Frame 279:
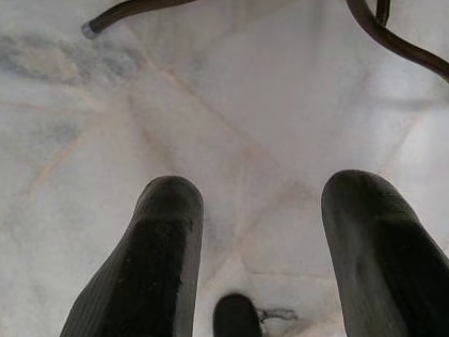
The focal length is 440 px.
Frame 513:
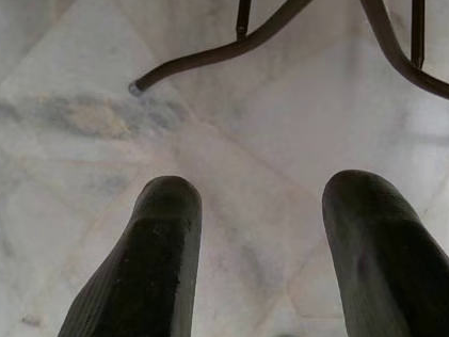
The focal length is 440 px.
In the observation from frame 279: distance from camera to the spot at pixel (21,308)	65.7 centimeters
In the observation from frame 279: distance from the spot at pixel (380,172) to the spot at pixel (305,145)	12.6 centimeters
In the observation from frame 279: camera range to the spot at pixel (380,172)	68.7 centimeters
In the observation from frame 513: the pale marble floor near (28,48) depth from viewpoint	84.0 centimeters
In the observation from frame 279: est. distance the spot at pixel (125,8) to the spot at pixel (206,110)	19.3 centimeters
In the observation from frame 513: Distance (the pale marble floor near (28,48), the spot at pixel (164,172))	37.7 centimeters
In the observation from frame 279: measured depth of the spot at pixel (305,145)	69.6 centimeters
